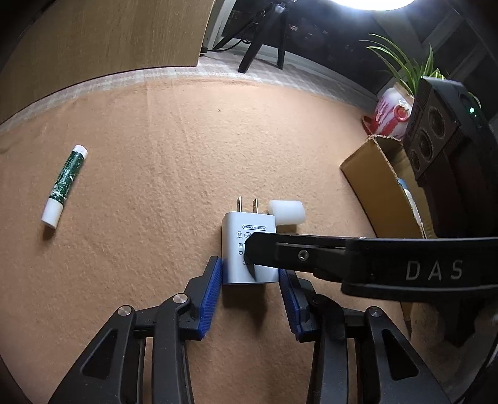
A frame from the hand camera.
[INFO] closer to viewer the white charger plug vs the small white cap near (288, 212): the white charger plug
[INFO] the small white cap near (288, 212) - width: 0.8 inches
